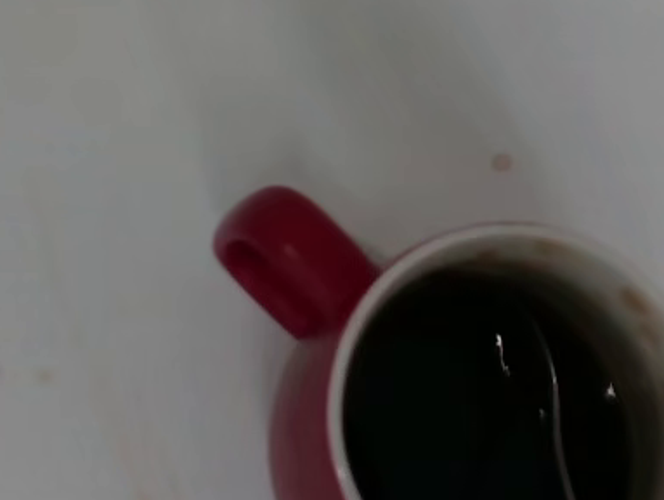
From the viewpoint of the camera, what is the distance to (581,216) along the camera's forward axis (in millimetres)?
312

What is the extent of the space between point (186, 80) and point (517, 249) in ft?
0.413

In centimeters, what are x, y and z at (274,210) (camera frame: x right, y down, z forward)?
(-1.3, -0.9, 23.6)

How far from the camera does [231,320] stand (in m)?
0.289

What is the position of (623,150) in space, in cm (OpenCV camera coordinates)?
(8.9, -3.1, 31.9)

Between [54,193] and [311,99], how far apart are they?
0.078m

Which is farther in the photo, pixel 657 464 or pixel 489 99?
pixel 489 99

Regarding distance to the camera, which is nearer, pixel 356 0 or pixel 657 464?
pixel 657 464

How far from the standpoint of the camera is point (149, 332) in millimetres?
285

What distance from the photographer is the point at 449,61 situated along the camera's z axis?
319mm

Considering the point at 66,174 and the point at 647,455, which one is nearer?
the point at 647,455

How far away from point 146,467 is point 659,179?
0.565ft

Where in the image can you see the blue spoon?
(567, 473)

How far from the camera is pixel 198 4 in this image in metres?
0.313

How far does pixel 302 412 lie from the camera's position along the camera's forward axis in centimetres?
22.4

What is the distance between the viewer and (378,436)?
261mm

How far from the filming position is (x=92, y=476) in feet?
0.897

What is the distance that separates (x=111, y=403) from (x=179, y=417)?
0.71 inches
